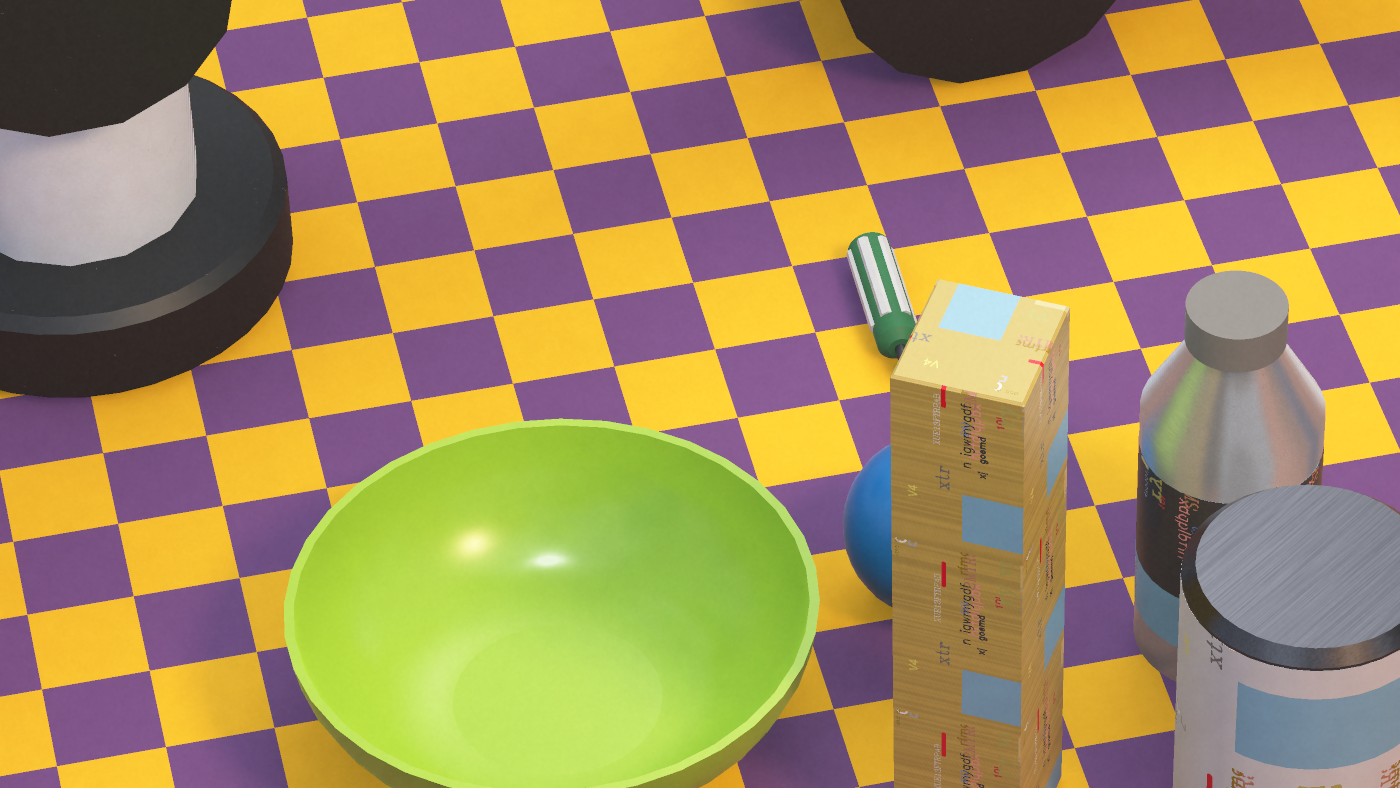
Measured in 3D, the distance from the box at pixel [979, 541] to the screwdriver at pixel [882, 292] is 0.3 m.
The distance from the camera to the bowl at pixel [552, 611] is 1.8 m.
Relative to the camera, the spot at pixel [583, 631] sits at a depth of 1.8 m.
Looking at the spot at pixel [1012, 142] and the box at pixel [979, 541], what sits nearer the lens is the box at pixel [979, 541].
Between the spot at pixel [1007, 520] and the screwdriver at pixel [882, 292], the one that lies farther from the camera is the screwdriver at pixel [882, 292].
From the viewpoint of this photo, the spot at pixel [421, 226] is 2.0 m away.
